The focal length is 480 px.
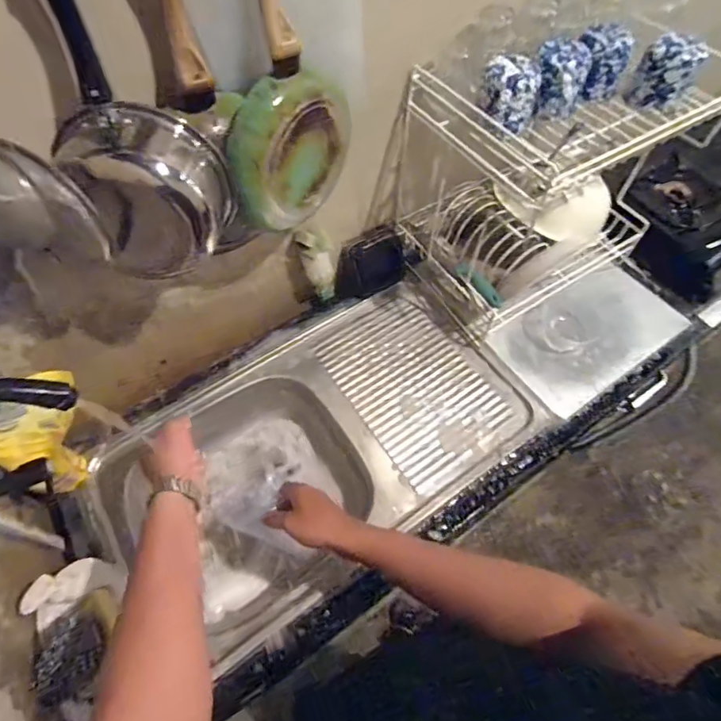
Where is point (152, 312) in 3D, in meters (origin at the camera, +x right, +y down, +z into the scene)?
(-0.345, -0.084, 0.772)

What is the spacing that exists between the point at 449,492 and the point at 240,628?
0.382m

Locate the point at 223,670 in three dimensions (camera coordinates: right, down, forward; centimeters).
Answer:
(-19.2, 42.2, 69.2)

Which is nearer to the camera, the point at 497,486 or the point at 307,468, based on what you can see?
the point at 497,486

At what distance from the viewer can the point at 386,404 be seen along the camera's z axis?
902 mm

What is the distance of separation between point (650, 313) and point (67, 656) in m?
1.104

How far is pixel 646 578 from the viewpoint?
5.369 feet

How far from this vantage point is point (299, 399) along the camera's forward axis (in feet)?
3.028

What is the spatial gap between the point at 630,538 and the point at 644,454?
0.915 ft

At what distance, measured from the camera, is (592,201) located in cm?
90.4

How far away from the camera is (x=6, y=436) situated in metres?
0.739

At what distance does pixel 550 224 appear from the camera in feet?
2.948

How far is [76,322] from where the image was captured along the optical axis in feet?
2.210

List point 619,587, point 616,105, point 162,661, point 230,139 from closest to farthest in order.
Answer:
point 162,661 → point 230,139 → point 616,105 → point 619,587

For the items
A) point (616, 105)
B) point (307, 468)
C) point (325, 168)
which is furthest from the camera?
point (307, 468)

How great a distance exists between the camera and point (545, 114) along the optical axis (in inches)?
27.53

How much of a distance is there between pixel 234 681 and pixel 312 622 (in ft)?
0.407

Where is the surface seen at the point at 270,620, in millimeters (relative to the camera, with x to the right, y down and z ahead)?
(-136, 378, 737)

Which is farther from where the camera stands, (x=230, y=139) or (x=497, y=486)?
(x=497, y=486)

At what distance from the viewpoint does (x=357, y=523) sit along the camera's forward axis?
0.628m

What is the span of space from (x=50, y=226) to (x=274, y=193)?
253 millimetres

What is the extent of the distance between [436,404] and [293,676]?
47.7 cm
